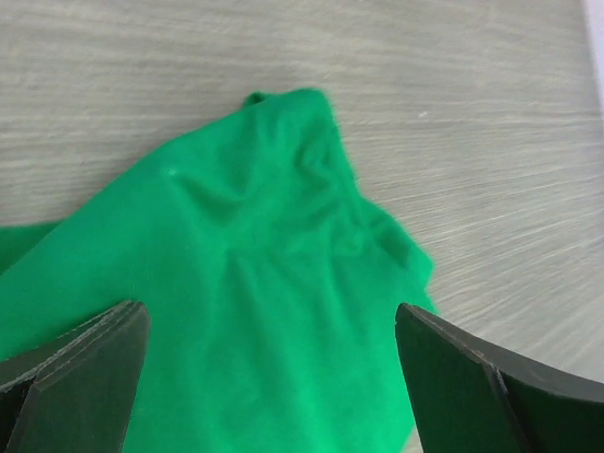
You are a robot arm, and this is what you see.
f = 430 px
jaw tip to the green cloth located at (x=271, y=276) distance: 4.6 centimeters.
